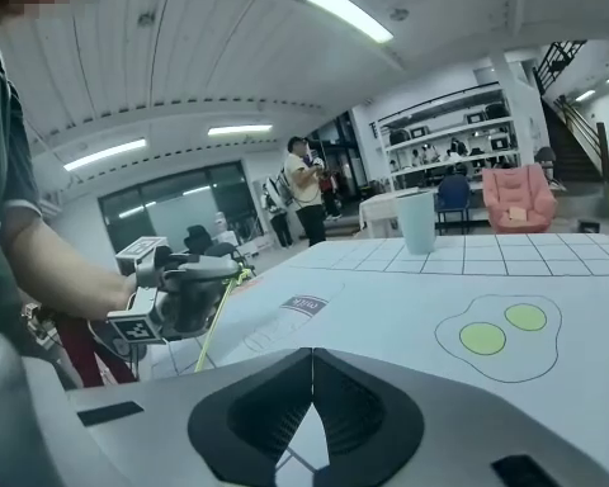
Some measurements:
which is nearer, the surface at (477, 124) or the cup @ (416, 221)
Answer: The cup @ (416, 221)
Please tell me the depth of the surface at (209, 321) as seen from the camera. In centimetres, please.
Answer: 25.5 centimeters
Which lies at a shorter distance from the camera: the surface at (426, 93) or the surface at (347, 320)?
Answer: The surface at (347, 320)
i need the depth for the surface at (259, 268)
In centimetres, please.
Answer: 379.2 centimeters
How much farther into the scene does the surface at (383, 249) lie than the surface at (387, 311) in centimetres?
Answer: 21.9 centimeters
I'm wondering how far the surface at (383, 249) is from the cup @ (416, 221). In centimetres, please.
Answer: 13.6 centimeters
